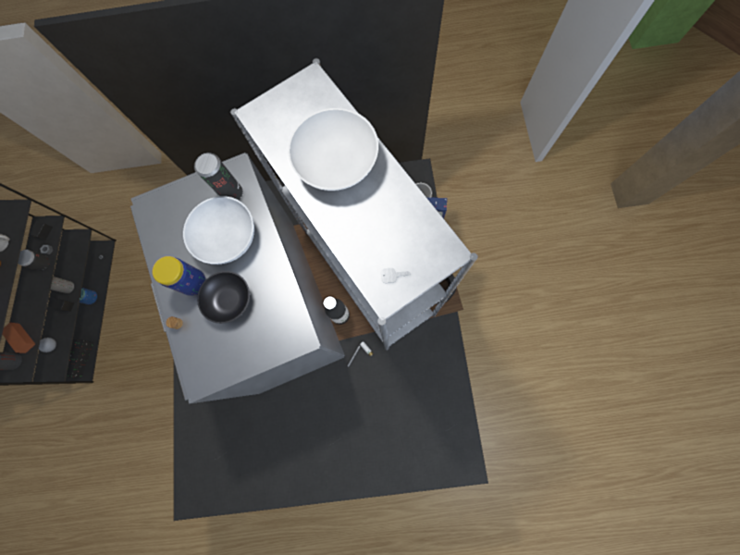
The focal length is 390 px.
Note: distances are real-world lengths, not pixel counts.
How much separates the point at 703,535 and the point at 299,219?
2.17m

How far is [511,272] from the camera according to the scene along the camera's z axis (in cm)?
202.8

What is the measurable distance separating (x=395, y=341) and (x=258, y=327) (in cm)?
52.9

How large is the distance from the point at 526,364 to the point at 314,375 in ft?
3.80

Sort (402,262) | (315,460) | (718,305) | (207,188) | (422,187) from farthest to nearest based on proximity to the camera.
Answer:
(718,305) → (422,187) → (315,460) → (207,188) → (402,262)

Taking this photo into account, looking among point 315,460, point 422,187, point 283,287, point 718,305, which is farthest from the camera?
point 718,305

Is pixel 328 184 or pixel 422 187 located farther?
pixel 422 187

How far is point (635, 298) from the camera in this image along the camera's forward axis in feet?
6.44

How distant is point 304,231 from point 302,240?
0.04 metres

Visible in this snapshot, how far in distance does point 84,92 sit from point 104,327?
114.4cm

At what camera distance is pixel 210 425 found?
4.012ft

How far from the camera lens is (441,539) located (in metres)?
1.75

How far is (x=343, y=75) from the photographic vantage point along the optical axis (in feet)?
3.81

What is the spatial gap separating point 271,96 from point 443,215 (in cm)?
65.3

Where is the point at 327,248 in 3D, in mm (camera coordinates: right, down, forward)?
(-106, -73, 991)

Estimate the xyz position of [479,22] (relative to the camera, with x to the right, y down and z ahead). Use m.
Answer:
(0.672, -1.563, 2.412)

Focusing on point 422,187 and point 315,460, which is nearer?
point 315,460

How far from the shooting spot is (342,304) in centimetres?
114.1

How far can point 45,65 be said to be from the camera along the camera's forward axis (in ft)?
5.12

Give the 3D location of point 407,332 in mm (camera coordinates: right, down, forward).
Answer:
(118, 174, 1241)

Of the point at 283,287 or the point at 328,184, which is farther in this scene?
the point at 283,287

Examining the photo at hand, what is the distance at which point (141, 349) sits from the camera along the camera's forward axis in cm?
203.6

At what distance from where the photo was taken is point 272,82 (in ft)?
3.79
